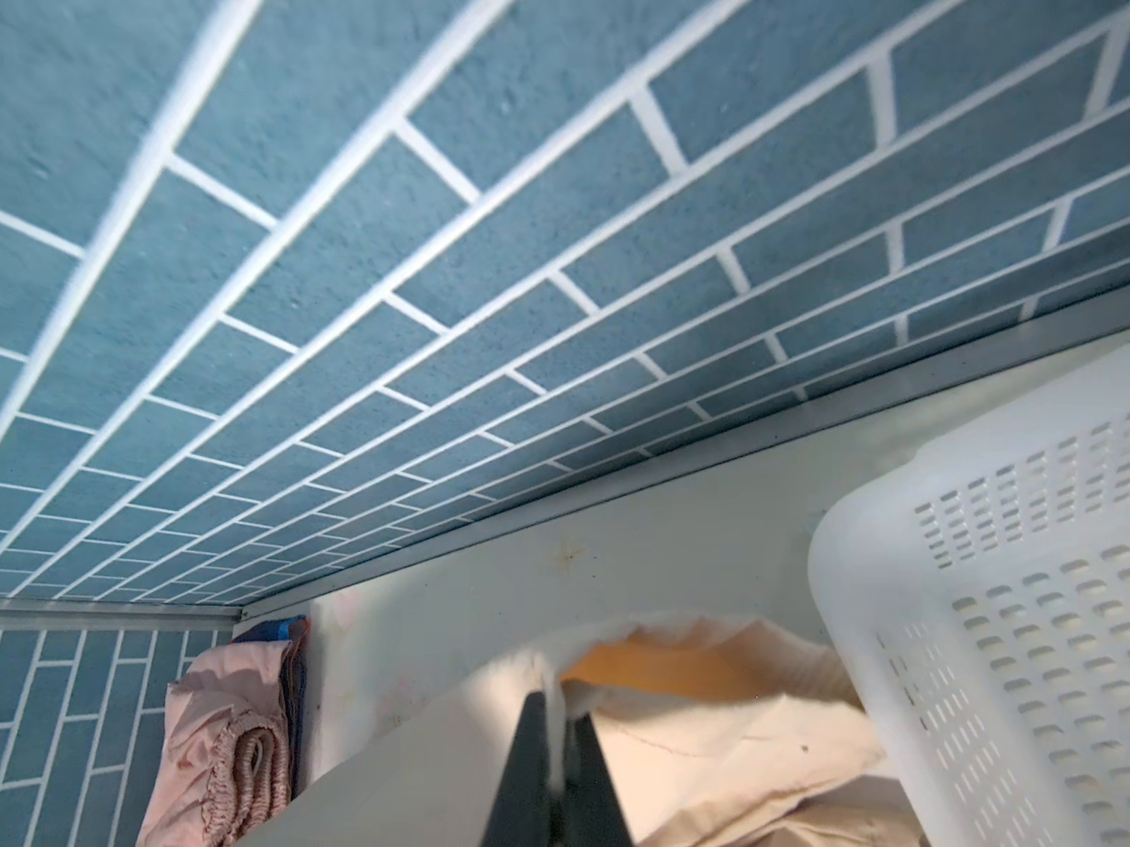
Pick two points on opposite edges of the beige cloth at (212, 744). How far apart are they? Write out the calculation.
Actual span ≈ 14.4 cm
Edge pixels: (164, 744), (288, 744)
Span in the image = 288 - 164 = 124 px
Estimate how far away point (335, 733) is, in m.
0.537
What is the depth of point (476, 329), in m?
0.237
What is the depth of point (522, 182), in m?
0.167
